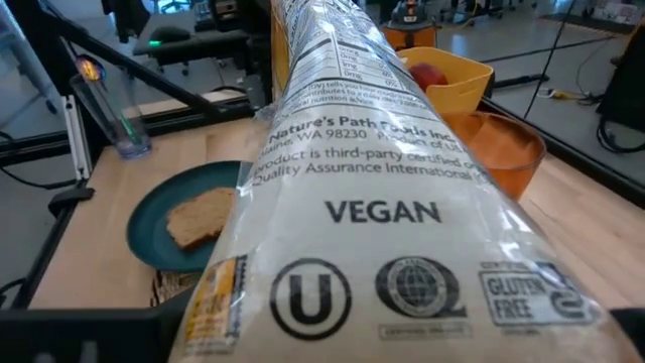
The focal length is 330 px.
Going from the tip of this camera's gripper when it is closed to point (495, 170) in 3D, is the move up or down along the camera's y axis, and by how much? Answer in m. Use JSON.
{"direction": "up", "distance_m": 0.027}

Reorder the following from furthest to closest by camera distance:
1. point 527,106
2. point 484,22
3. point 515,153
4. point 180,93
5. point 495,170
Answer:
point 484,22 → point 527,106 → point 180,93 → point 515,153 → point 495,170

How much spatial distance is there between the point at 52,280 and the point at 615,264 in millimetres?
630

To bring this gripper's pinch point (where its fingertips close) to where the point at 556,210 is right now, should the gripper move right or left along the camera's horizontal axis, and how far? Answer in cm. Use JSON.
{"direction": "right", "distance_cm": 29.1}

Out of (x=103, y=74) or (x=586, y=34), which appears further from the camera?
(x=586, y=34)

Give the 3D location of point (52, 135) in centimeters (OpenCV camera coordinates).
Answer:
(-53.9, -9.6, 64.8)

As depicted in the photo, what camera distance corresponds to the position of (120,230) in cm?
44.1

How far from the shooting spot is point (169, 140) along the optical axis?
0.636 meters

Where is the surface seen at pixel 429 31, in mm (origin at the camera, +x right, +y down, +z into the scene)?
(959, -1330, 2832)

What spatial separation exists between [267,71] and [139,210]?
1.206 ft

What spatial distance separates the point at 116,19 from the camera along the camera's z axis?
3055 mm

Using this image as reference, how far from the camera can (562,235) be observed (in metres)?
0.378

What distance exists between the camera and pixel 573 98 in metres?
2.417

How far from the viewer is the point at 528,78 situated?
8.824ft

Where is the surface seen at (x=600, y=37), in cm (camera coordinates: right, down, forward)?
(294.1, -153.0, 338.3)

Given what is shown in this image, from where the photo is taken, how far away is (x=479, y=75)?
1.964 feet

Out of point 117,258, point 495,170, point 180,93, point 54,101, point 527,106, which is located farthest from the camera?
point 54,101

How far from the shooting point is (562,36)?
3548mm

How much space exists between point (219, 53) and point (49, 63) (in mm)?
557

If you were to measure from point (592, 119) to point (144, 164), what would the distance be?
8.831ft

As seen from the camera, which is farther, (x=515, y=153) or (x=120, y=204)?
(x=120, y=204)

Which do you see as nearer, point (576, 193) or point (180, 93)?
point (576, 193)

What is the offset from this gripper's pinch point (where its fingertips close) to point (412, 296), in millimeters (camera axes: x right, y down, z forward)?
(4, 0, -57)

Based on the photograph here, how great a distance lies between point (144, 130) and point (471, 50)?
142.18 inches

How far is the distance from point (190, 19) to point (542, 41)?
3737mm

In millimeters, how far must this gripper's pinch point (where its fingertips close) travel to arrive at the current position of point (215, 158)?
504

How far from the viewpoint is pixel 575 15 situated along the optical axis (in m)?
3.937
